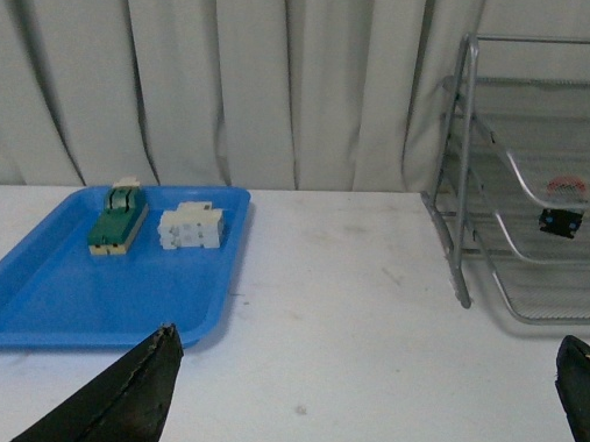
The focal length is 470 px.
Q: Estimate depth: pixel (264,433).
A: It's roughly 37.4 centimeters from the lens.
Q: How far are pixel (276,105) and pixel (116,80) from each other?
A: About 22.2 centimeters.
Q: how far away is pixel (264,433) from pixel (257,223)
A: Best guess: 34.1 centimeters.
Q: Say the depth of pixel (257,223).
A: Looks like 66.9 centimeters.
